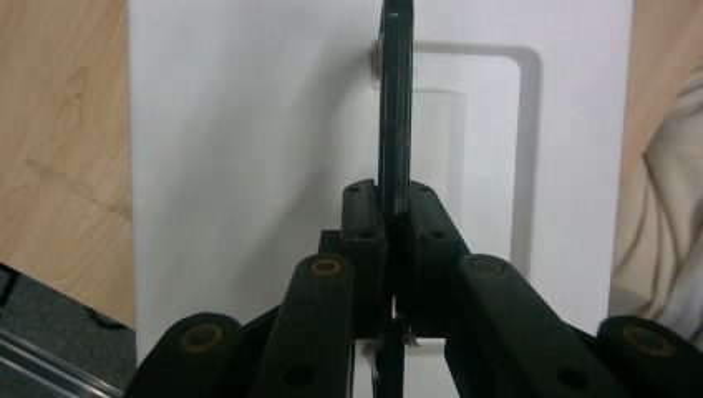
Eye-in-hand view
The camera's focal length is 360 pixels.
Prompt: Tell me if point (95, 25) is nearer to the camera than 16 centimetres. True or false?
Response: false

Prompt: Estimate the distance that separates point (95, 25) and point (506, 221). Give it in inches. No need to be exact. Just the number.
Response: 13

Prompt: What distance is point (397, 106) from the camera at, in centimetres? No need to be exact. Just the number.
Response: 9

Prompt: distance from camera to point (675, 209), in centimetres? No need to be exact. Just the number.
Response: 32

